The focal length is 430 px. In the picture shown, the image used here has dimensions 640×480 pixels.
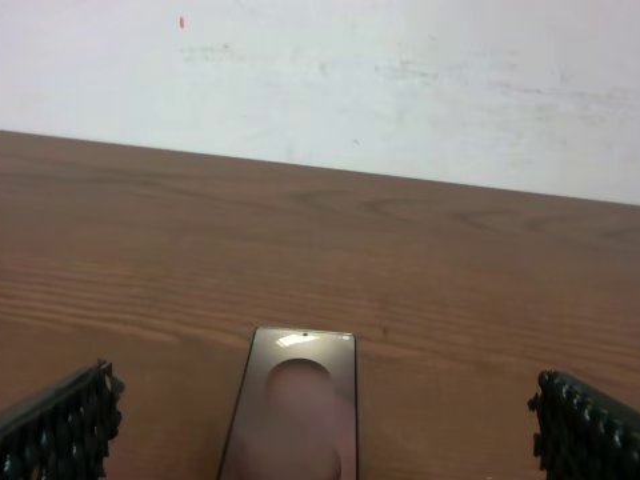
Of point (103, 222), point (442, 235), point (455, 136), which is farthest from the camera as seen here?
point (455, 136)

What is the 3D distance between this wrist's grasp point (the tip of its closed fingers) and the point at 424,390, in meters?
0.230

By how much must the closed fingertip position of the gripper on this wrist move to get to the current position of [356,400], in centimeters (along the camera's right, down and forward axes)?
(2.2, 7.1, 18.5)

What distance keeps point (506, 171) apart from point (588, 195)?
13.3cm

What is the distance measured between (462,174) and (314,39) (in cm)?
26.8

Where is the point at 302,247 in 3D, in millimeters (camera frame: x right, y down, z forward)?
(-17, 7, 436)

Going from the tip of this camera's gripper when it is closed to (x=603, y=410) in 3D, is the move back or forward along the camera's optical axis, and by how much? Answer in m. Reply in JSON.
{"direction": "back", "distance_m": 0.023}

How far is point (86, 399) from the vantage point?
0.086m

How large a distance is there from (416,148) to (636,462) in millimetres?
554

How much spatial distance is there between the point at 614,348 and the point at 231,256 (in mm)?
344

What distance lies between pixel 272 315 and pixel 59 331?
0.153 meters

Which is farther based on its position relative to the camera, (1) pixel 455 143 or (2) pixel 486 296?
(1) pixel 455 143

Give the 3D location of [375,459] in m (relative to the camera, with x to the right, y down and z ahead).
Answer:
(0.033, 0.130, 0.255)

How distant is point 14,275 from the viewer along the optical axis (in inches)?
14.16

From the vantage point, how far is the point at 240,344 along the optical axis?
1.052 ft

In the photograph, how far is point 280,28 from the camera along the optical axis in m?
0.522

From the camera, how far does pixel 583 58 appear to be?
1.701 ft

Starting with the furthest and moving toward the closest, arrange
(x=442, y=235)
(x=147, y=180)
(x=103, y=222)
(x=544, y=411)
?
(x=147, y=180) > (x=442, y=235) > (x=103, y=222) > (x=544, y=411)

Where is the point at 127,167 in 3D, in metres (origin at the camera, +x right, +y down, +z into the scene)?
(-0.240, -0.091, 0.547)

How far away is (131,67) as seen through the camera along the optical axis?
21.80 inches

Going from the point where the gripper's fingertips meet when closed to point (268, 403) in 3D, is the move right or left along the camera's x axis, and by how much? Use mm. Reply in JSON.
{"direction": "left", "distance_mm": 35}

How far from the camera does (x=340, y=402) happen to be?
0.908ft

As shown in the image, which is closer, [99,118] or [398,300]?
[398,300]

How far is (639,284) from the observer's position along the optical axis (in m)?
0.440

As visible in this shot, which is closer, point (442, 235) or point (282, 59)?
point (442, 235)

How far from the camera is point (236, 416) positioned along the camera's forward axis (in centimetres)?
26.7

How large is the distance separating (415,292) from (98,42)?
487 mm
